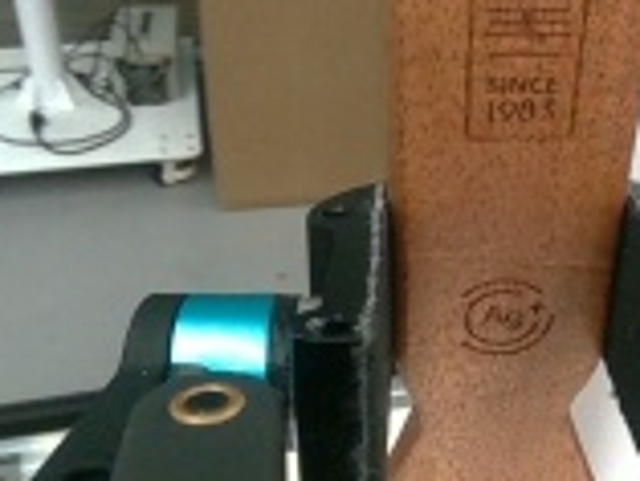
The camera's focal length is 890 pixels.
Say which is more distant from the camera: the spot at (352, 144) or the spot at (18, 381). The spot at (352, 144)
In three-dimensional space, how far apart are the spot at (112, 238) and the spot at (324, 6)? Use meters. 0.62 metres
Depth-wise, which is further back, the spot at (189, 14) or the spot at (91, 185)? The spot at (189, 14)
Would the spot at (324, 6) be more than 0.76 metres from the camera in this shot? Yes
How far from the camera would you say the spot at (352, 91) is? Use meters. 1.79 metres
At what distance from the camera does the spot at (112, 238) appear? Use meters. 1.82 metres
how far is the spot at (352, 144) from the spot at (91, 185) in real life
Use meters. 0.58 metres
